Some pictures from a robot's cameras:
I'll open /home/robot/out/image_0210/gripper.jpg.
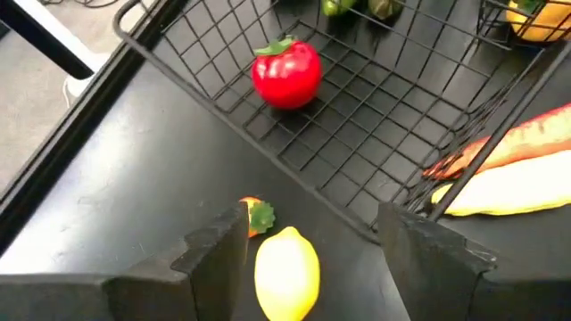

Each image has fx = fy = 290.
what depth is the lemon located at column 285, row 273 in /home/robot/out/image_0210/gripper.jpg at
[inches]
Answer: It's 8.3 inches away.
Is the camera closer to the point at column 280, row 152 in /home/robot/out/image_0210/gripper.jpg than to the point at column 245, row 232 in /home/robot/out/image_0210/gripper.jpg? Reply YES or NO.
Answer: NO
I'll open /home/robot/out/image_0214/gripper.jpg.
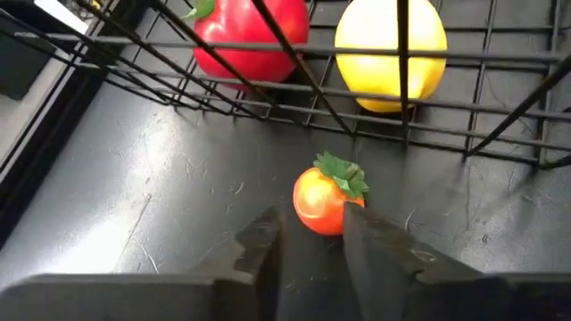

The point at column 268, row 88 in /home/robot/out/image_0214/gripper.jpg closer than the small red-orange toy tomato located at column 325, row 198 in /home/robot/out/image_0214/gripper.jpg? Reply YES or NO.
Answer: NO
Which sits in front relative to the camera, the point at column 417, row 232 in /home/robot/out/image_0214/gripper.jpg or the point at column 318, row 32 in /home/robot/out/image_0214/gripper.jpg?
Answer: The point at column 417, row 232 in /home/robot/out/image_0214/gripper.jpg, I think.
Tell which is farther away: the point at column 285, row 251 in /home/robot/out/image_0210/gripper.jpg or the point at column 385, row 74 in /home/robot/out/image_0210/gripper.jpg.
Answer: The point at column 385, row 74 in /home/robot/out/image_0210/gripper.jpg, I'd say.
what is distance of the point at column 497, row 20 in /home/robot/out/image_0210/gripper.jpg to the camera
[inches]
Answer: Maybe 12.2 inches.
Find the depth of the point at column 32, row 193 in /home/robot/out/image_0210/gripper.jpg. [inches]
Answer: The camera is 12.8 inches from the point at column 32, row 193 in /home/robot/out/image_0210/gripper.jpg.
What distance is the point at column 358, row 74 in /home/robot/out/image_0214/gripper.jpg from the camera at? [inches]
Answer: Depth: 5.1 inches.
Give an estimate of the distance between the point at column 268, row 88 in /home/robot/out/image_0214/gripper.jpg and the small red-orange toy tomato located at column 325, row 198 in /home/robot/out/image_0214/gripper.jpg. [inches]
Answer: Close to 3.8 inches.
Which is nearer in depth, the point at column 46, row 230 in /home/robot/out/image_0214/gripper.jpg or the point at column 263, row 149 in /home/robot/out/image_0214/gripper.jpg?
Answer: It looks like the point at column 263, row 149 in /home/robot/out/image_0214/gripper.jpg is nearer.
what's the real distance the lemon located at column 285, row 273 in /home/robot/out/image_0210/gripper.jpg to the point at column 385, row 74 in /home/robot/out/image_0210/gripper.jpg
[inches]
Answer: The distance is about 9.3 inches.
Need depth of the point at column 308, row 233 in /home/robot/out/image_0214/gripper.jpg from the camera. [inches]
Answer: Roughly 6.0 inches.
